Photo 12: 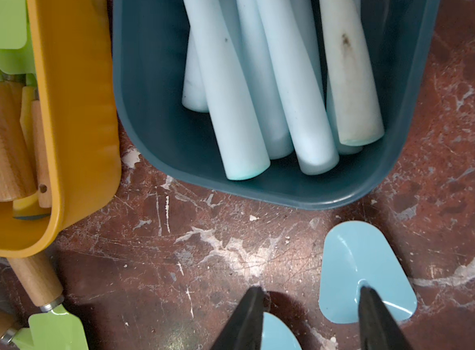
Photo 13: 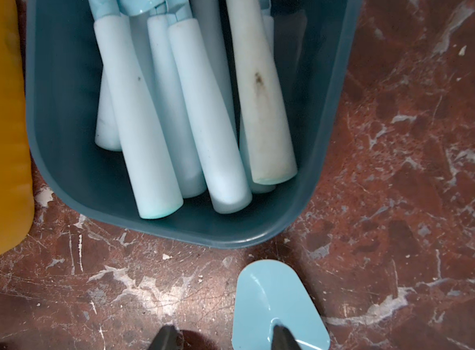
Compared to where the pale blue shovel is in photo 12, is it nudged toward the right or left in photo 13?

Left

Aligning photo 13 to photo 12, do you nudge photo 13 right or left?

Right

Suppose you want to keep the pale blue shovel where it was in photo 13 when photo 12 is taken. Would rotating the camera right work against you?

No

